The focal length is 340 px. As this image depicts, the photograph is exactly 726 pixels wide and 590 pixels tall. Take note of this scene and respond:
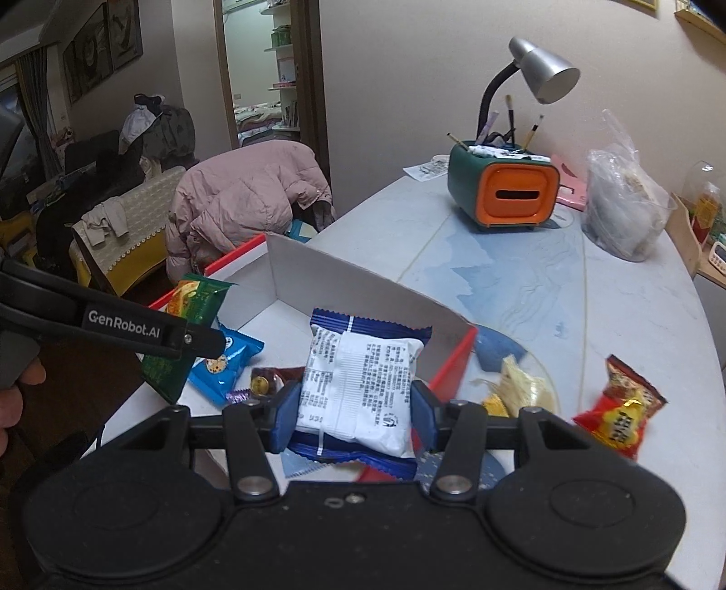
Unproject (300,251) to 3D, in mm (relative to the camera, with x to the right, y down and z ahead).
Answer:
(-63, -65, 375)

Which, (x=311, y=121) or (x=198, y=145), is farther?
(x=311, y=121)

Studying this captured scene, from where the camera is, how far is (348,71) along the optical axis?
0.975 metres

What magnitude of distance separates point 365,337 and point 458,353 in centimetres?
12.5

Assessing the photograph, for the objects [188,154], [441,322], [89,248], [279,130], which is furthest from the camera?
[279,130]

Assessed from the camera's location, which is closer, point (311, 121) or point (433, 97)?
point (433, 97)

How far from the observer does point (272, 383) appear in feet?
1.081

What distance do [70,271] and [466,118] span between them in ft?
7.007

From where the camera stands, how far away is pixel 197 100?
4.965 ft

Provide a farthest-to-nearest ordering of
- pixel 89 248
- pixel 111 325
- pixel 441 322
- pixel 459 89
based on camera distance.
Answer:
pixel 89 248 > pixel 459 89 > pixel 441 322 > pixel 111 325

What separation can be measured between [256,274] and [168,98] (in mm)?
1861

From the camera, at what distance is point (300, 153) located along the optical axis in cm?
102.0

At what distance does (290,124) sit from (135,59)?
5.311 ft

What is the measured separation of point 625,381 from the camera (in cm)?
25.9

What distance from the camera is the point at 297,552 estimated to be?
4.1cm

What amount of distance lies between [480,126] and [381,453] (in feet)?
2.905

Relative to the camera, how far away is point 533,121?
2.575 feet

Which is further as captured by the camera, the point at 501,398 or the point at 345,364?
the point at 501,398

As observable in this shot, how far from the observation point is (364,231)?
0.595 meters

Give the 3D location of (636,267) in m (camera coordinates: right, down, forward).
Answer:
(0.562, -0.082, 0.502)

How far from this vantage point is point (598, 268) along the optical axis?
500 mm

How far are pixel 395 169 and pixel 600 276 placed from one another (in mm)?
837

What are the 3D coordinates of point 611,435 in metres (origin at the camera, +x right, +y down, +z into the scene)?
(0.255, 0.127, 0.250)
